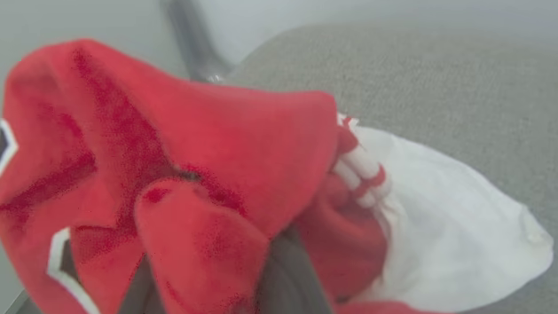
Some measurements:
Prompt: Tell me if the white sleeve at [452, 234] is nearer to the camera than 6 inches.
Response: No.

Prompt: If I'm looking through this camera, how far away is the metal corner strip at [177, 12]? Round it.
Response: It's 26 inches away.

Prompt: whats closer to the camera pixel [265, 26] or pixel [51, 6]
Response: Pixel [51, 6], by the look of it.

Prompt: I want the depth gap: how far behind pixel [433, 152] is pixel [207, 1]? Round it.
Response: Pixel [207, 1] is farther by 16 inches.

Prompt: What's the depth to pixel [532, 146]? Round it.
Response: About 11 inches.

Prompt: I'd like to know the distance between pixel [170, 19] and the white sleeve at [452, 234]. Round it.
Response: 21 inches

Prompt: Please tell me the depth of pixel [170, 19] as seen from the camera. Round it.
Response: Pixel [170, 19] sits about 25 inches away.

Prompt: Looking at this photo, what's the depth of pixel [399, 95]? Round it.
Response: 12 inches.

